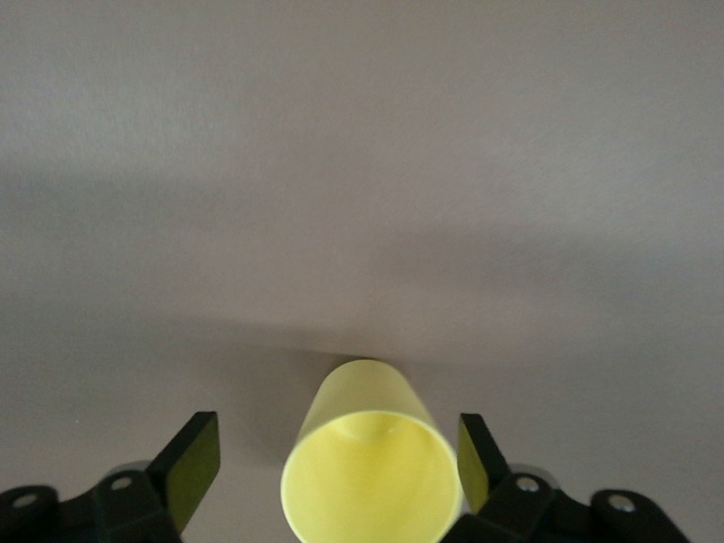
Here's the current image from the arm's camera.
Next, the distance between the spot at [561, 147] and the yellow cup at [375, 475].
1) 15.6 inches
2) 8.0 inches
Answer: 2
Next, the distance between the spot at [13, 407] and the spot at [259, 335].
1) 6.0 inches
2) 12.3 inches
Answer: 1
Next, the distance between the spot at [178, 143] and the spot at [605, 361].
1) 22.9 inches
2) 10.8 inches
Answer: 2
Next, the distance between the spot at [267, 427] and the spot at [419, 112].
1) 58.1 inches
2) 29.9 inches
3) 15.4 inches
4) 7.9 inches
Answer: 4
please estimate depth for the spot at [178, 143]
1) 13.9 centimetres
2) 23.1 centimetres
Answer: 2
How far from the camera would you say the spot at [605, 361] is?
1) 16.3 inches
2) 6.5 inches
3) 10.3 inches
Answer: 3
